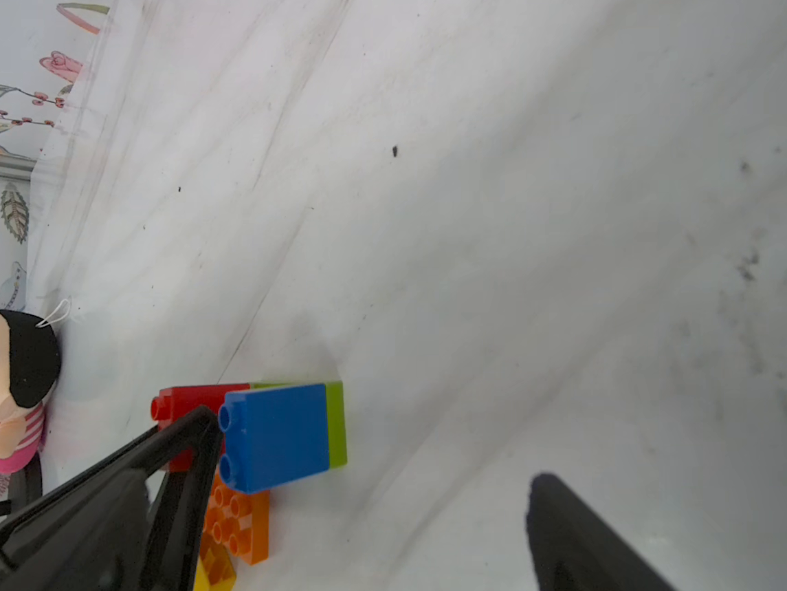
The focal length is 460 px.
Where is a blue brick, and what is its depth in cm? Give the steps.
Location: (271, 422)
Endpoints: (225, 444), (329, 435)
Span in pixels = sqrt((329 - 225)^2 + (444 - 435)^2) = 104 px
Actual span: about 3.9 cm
Distance = focal length * actual span / span in pixels = 460 * 3.9 / 104 = 17.2 cm
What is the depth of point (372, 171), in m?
0.195
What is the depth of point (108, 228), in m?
0.449
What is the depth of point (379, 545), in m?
0.175
